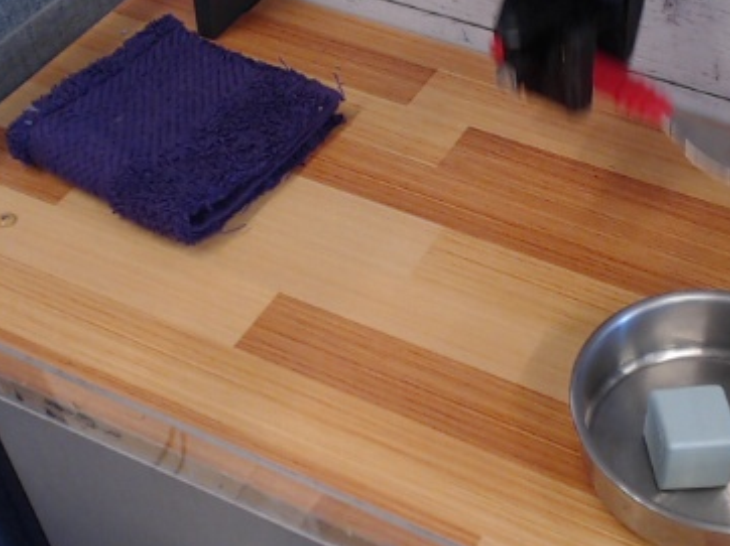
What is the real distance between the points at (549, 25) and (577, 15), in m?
0.02
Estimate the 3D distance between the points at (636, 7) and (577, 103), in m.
0.04
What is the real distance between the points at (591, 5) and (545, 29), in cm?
2.8
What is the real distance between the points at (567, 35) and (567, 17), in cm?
0.9
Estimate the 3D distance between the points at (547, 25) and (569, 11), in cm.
1.6
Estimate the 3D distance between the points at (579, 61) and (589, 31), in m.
0.01
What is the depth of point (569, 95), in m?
0.47
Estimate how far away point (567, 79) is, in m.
0.46
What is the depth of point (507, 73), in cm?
44.4
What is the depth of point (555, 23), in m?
0.45
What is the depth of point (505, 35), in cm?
42.7
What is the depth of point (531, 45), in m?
0.45
